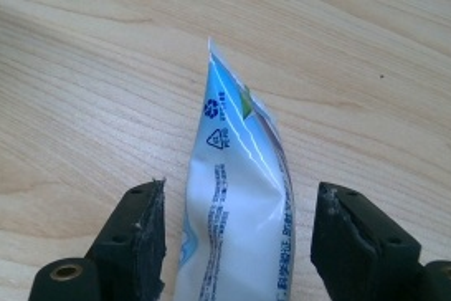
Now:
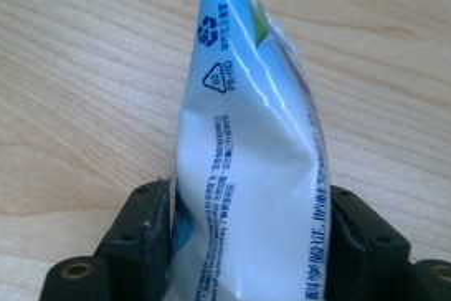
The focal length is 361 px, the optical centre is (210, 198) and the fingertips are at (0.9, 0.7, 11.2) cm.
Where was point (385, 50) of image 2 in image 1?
[340, 119]
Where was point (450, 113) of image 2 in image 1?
[389, 166]
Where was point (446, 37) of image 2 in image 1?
[385, 110]
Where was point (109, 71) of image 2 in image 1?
[132, 130]
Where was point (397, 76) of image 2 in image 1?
[349, 138]
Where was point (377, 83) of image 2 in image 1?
[334, 143]
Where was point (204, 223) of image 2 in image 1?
[207, 239]
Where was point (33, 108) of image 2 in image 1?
[73, 156]
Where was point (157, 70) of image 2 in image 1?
[169, 130]
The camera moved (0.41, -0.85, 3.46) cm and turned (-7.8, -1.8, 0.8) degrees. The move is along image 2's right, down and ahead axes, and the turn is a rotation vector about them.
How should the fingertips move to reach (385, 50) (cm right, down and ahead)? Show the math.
Match in image 1: (340, 119)
Lens distortion: small
Without the rotation = (340, 119) rotated by (7.8, 1.8, -0.8) degrees = (357, 62)
Shift in x = 357 - 385 = -28 px
Pixels from centre = 357 - 210 = 147 px
Depth = (focal length × move right - pixels from centre × move ahead) / shift = (361 × 0.41 - 147 × 3.46) / (-28) = (148.01 - 508.62) / (-28) = -360.61 / (-28) = 12.9 cm
Right of the camera = (x - centre x) × depth / focal length = (385 - 210) × 12.9 / 361 = 6.3 cm
Down from the camera = (y - centre y) × depth / focal length = (50 - 198) × 12.9 / 361 = -5.3 cm
Offset = (right, down, depth) - fingertips = (6.3, -5.3, 12.9) - (0.9, 0.7, 11.2) = (5.4, -6.0, 1.7) cm
If I closed now, would that point be between the fingertips? no
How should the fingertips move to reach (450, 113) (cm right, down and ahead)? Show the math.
Match in image 1: (389, 166)
Lens distortion: small
Without the rotation = (389, 166) rotated by (7.8, 1.8, -0.8) degrees = (407, 112)
Shift in x = 407 - 450 = -43 px
Pixels from centre = 407 - 210 = 197 px
Depth = (focal length × move right - pixels from centre × move ahead) / shift = (361 × 0.41 - 197 × 3.46) / (-43) = (148.01 - 681.62) / (-43) = -533.61 / (-43) = 12.4 cm
Right of the camera = (x - centre x) × depth / focal length = (450 - 210) × 12.4 / 361 = 8.2 cm
Down from the camera = (y - centre y) × depth / focal length = (113 - 198) × 12.4 / 361 = -2.9 cm
Offset = (right, down, depth) - fingertips = (8.2, -2.9, 12.4) - (0.9, 0.7, 11.2) = (7.3, -3.6, 1.2) cm
If I closed now, would that point be between the fingertips? no
